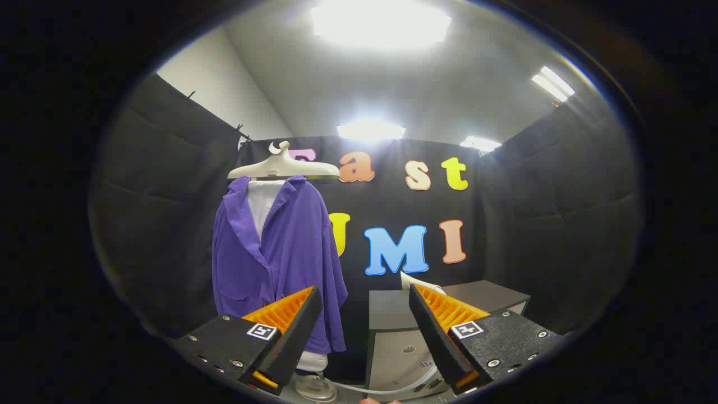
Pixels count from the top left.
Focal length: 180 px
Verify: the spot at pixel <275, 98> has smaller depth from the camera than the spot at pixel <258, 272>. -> No
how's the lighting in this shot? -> bright, from ceiling lights
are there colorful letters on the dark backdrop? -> yes, there are
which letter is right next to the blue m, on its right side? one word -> i
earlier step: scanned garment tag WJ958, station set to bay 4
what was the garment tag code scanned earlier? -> WJ958
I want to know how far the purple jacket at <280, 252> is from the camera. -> 15.3 inches
